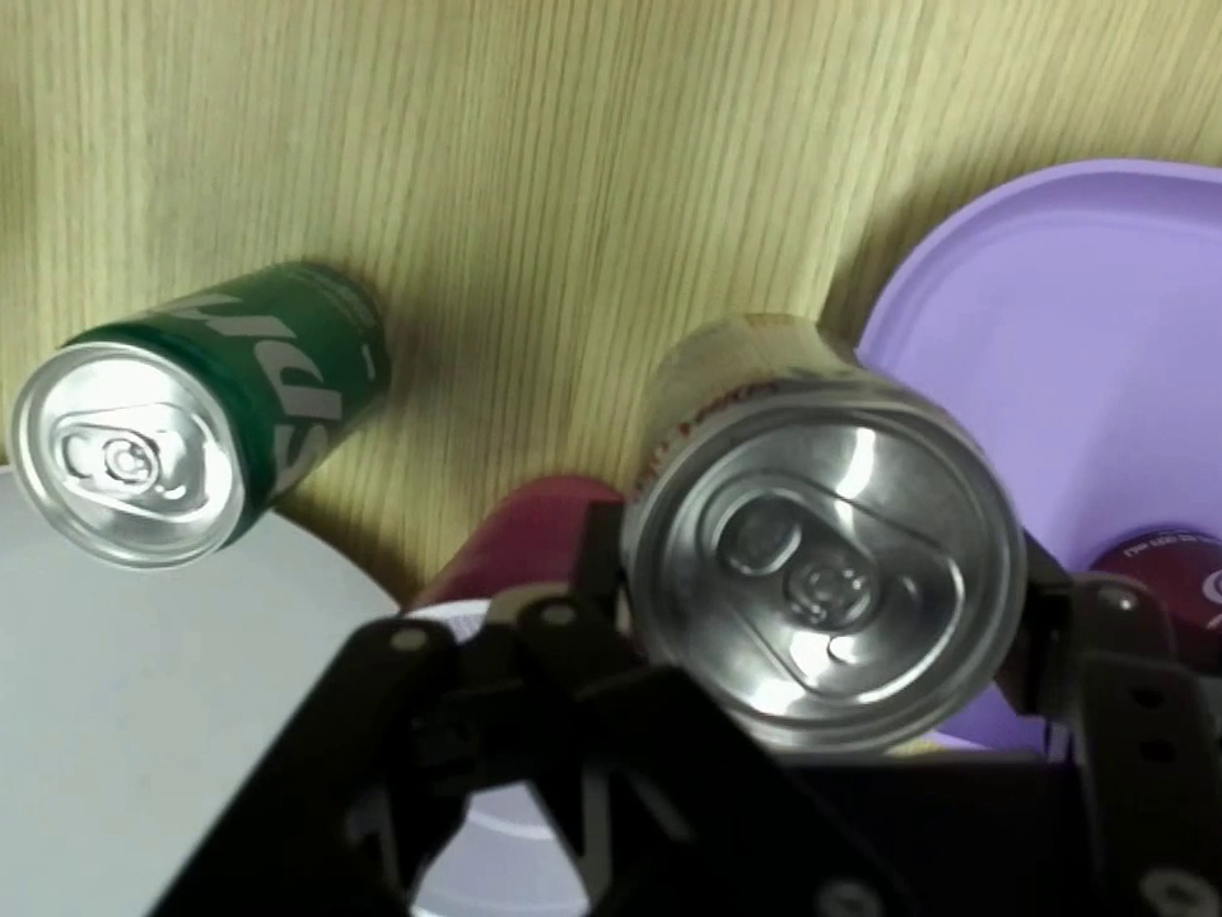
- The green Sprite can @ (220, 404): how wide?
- 5.6 cm
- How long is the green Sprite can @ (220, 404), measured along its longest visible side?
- 10.4 cm
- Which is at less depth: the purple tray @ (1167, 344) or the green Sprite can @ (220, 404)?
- the green Sprite can
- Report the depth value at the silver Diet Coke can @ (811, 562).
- 13.0 cm
